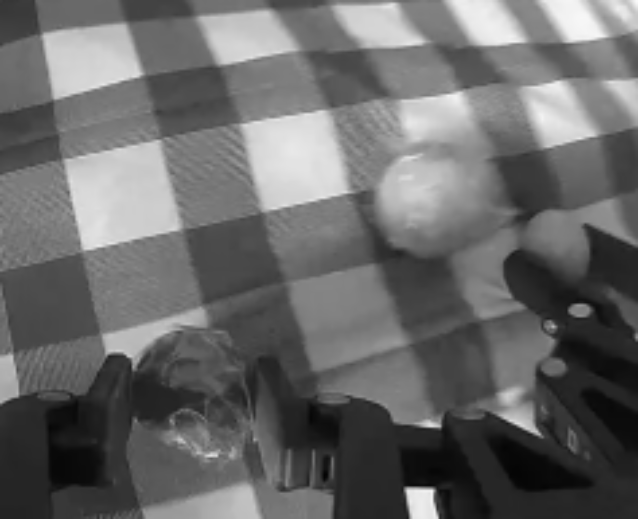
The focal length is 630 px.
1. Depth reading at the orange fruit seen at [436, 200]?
About 18.9 cm from the camera.
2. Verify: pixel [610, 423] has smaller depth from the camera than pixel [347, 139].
Yes
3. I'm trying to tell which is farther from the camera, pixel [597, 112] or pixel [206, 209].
Farther: pixel [597, 112]
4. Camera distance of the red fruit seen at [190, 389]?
13.5 cm from the camera.
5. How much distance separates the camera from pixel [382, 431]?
Close to 9.5 cm.
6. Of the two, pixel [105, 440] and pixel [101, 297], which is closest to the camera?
The nearer one is pixel [105, 440].
